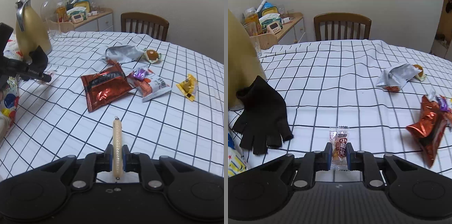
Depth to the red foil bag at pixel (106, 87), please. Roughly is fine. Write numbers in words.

Twenty-six centimetres

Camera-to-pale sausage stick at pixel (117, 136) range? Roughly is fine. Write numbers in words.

Fourteen centimetres

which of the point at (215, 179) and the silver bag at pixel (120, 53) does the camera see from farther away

The silver bag at pixel (120, 53)

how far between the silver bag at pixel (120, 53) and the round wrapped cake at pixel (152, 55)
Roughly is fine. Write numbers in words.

Ten centimetres

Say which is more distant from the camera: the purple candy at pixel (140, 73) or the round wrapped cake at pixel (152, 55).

The round wrapped cake

